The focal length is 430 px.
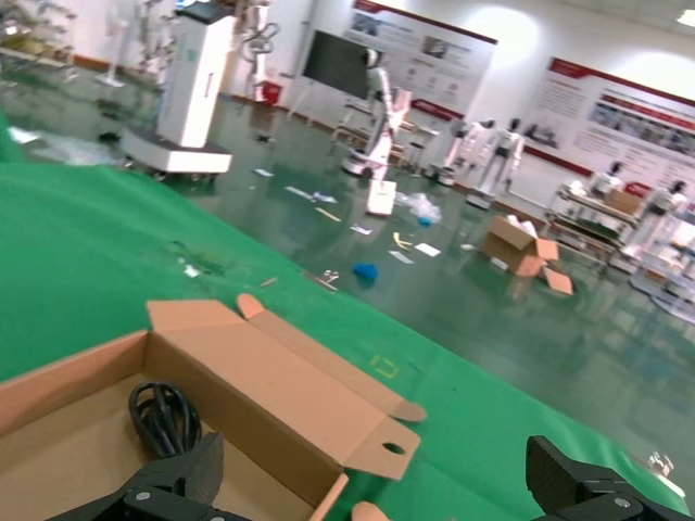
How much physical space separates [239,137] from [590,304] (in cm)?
441.2

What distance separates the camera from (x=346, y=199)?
4.466 m

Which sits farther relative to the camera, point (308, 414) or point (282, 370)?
point (282, 370)

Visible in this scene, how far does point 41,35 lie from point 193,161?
137.13 inches

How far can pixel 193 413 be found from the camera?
0.401m

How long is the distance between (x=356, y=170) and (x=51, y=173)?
16.544ft

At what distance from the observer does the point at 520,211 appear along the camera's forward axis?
671.6cm

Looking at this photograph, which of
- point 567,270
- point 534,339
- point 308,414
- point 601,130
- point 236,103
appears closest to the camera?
point 308,414

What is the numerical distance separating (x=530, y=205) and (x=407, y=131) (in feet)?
7.626

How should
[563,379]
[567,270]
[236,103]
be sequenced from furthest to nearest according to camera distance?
1. [236,103]
2. [567,270]
3. [563,379]

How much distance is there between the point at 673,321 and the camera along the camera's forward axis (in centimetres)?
488.1

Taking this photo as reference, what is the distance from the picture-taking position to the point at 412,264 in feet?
11.268

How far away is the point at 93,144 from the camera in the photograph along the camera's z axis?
319.9cm

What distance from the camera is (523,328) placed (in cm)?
309.7

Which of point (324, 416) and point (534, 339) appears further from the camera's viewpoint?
point (534, 339)

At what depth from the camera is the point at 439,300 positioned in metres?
2.961

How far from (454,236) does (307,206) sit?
71.31 inches

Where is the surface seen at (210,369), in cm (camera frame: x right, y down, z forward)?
(-13.5, 10.3, 41.1)

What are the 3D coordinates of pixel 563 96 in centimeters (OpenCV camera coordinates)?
(314.0, -246.7, 621.1)

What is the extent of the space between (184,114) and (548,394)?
2917 millimetres

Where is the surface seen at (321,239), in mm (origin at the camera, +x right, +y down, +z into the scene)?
(-207, -179, 3179)

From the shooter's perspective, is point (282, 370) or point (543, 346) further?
point (543, 346)

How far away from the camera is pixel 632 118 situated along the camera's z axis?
19.439 ft
